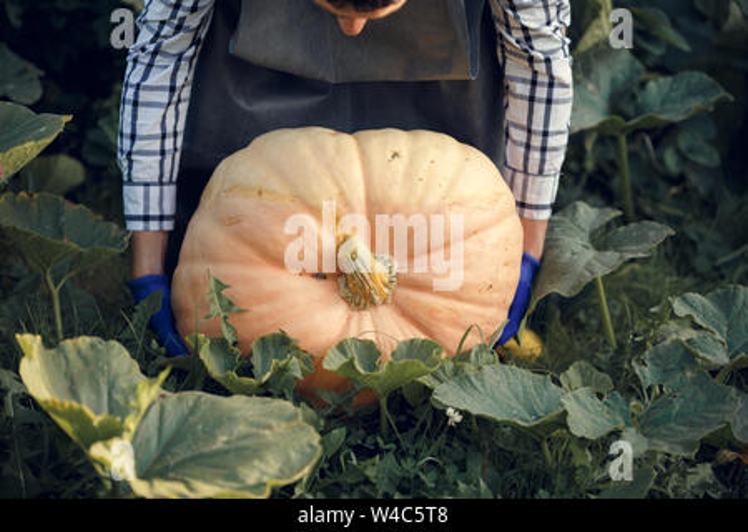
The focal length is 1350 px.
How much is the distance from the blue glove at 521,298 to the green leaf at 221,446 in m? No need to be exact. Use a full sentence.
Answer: The 3D distance between the blue glove at 521,298 and the green leaf at 221,446 comes to 0.7 metres.
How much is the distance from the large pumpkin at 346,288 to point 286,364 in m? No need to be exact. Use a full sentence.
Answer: The 3D distance between the large pumpkin at 346,288 and point 286,364 comes to 0.2 metres.
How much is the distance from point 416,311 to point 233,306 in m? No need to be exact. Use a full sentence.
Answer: The 3D distance between point 416,311 and point 233,306 comes to 0.3 metres.
